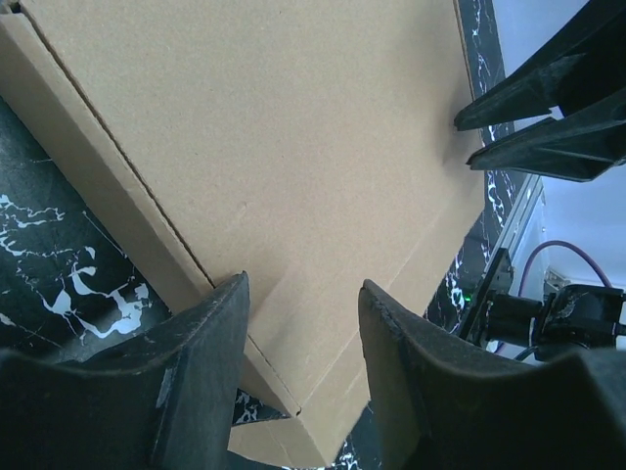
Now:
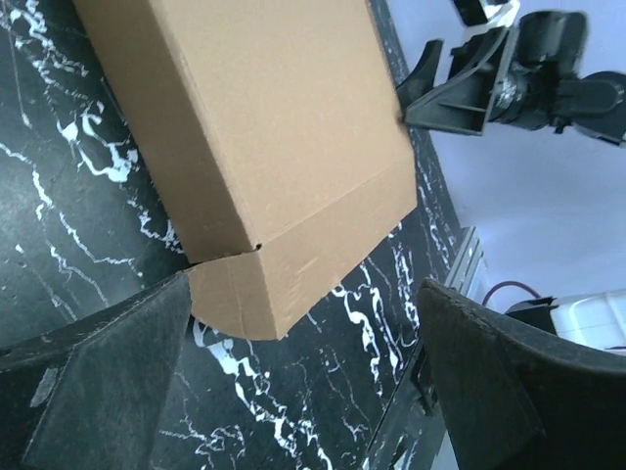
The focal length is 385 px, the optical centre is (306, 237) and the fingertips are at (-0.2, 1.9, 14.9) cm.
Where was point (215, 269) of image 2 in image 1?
[254, 429]
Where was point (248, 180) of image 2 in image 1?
[281, 347]
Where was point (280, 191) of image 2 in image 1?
[320, 330]
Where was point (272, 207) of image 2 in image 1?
[312, 355]
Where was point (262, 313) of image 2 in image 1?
[309, 455]
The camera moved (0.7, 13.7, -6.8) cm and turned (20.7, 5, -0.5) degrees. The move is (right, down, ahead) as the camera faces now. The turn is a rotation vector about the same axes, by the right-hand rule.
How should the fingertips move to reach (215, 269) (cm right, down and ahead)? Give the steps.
In image 1: (254, 429)
Lens distortion: small
Without the rotation = (254, 429) rotated by (-20.7, -5, 0.5) degrees = (193, 659)
Parallax in y = 659 - 269 = 390 px
Pixels from centre = 659 - 237 = 422 px
Depth = (focal length * move down - pixels from centre * move ahead) / parallax = (385 * 13.7 - 422 * (-6.8)) / 390 = (5274.5 - (-2869.6)) / 390 = 8144.1 / 390 = 20.9 cm
Right of the camera = (x - centre x) * depth / focal length = (215 - 306) * 20.9 / 385 = -4.9 cm
Down from the camera = (y - centre y) * depth / focal length = (269 - 237) * 20.9 / 385 = 1.7 cm
From the fingertips = (right, down, depth) - fingertips = (-4.9, 1.7, 20.9) - (-0.2, 1.9, 14.9) = (-4.7, -0.2, 6.0) cm
Would closing now pinch that exact spot? no
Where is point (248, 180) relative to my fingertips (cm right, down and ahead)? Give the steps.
In image 1: (281, 347)
Lens distortion: small
Without the rotation = (281, 347) rotated by (-20.7, -5, 0.5) degrees = (236, 525)
Parallax in y = 525 - 180 = 345 px
Pixels from centre = 525 - 237 = 288 px
Depth = (focal length * move down - pixels from centre * move ahead) / parallax = (385 * 13.7 - 288 * (-6.8)) / 345 = (5274.5 - (-1958.4)) / 345 = 7232.9 / 345 = 21.0 cm
Right of the camera = (x - centre x) * depth / focal length = (248 - 306) * 21.0 / 385 = -3.2 cm
Down from the camera = (y - centre y) * depth / focal length = (180 - 237) * 21.0 / 385 = -3.1 cm
From the fingertips = (right, down, depth) - fingertips = (-3.2, -3.1, 21.0) - (-0.2, 1.9, 14.9) = (-3.0, -5.0, 6.1) cm
Would closing now pinch that exact spot? no
